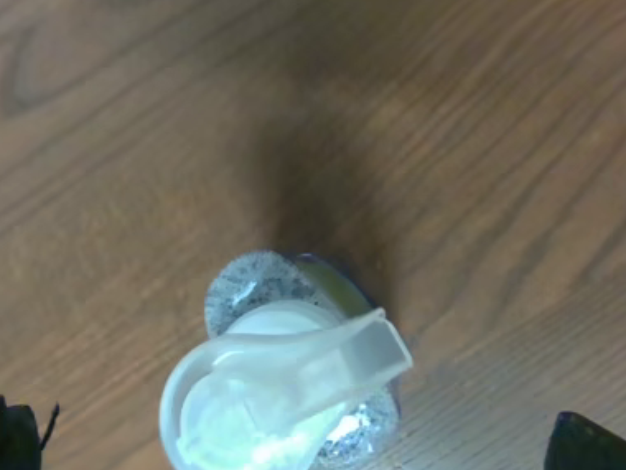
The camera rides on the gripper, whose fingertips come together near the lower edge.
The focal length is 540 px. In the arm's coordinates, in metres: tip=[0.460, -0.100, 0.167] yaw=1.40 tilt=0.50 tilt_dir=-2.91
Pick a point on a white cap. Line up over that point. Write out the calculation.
White cap: at (233, 391)
Going straight down, the gripper lands at: (305, 430)
Error right in the picture ~ -0.015 m
Error up in the picture ~ 0.006 m
Picture right, in the arm's axes = (cos(yaw), sin(yaw)) = (cos(1.40), sin(1.40)) = (0.170, 0.985)
Picture up, in the arm's axes = (-sin(yaw), cos(yaw)) = (-0.985, 0.170)
Move = error right * picture right + error up * picture up = -0.015 * (0.170, 0.985) + 0.006 * (-0.985, 0.170) = (-0.008, -0.014) m
Target = tip + move = (0.460, -0.100) + (-0.008, -0.014) = (0.452, -0.114) m
Length of the move = sqrt((-0.008)**2 + (-0.014)**2) = 0.016 m
Lined up before the move (within 0.02 m)? 0.016 < 0.02, so yes
